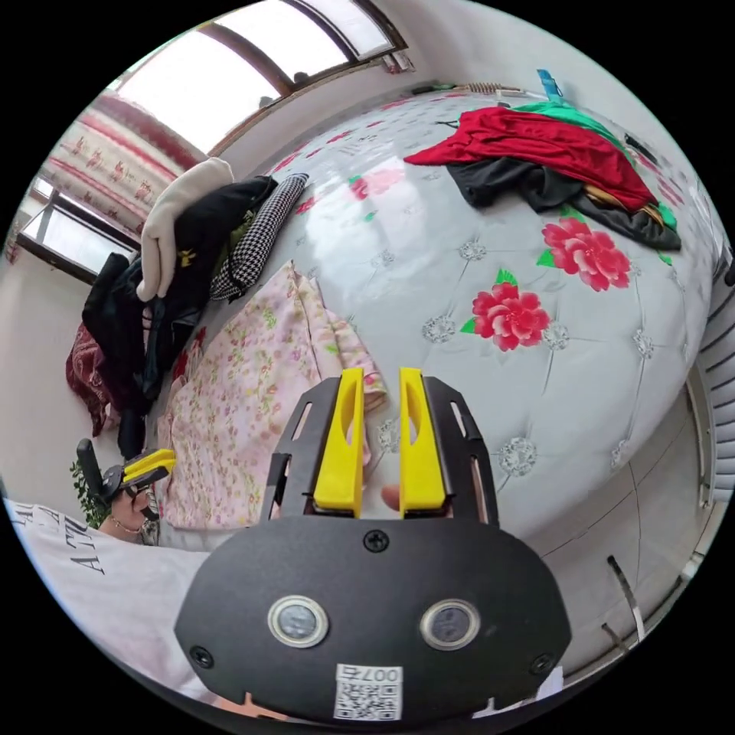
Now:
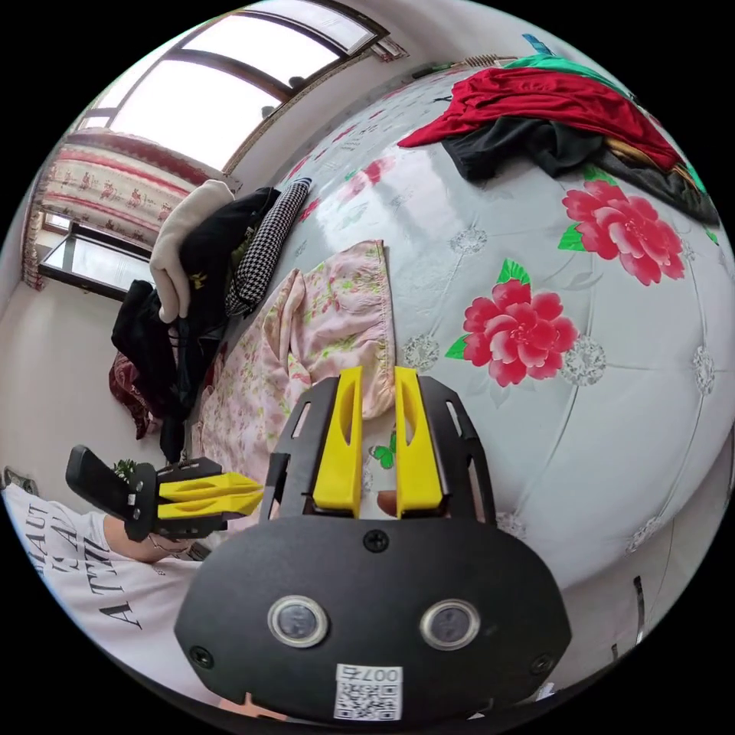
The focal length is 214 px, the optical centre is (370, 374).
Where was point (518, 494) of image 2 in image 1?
[525, 424]
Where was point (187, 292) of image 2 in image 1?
[172, 269]
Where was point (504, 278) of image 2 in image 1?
[500, 280]
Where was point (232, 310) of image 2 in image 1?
[217, 293]
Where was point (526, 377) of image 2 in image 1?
[519, 345]
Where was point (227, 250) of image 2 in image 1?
[226, 229]
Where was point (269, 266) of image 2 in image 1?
[266, 252]
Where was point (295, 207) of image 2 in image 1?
[293, 199]
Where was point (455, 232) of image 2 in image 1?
[461, 244]
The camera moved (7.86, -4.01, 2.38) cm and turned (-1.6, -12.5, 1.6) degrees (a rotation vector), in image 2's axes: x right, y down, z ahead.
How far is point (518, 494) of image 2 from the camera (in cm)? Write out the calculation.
In image 1: (525, 424)
Lens distortion: too large to triangulate
Depth ≈ 10.5 cm
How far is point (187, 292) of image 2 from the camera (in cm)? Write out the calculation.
In image 1: (172, 269)
Lens distortion: too large to triangulate
Depth ≈ 42.9 cm
